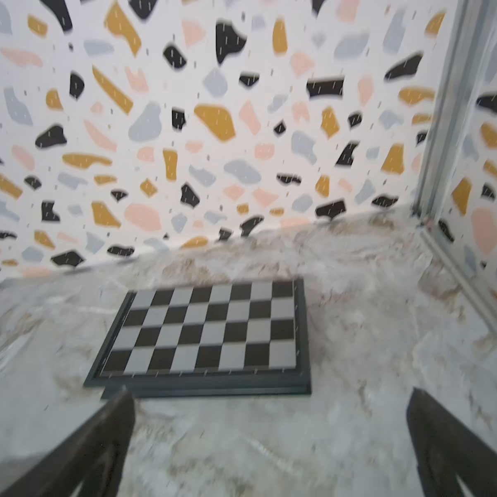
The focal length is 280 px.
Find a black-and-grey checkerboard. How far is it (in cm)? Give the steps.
Pixel: (188, 337)
Opposite edges: (105, 340), (306, 336)
Size in pixels = sqrt((306 - 105)**2 + (340 - 336)**2) = 201 px
Physical size ~ 24.4 cm
Distance = focal length * physical size / size in pixels = 280 * 24.4 / 201 = 34.0 cm
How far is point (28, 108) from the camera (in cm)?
36.4
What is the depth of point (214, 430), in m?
0.288
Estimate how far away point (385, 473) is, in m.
0.245
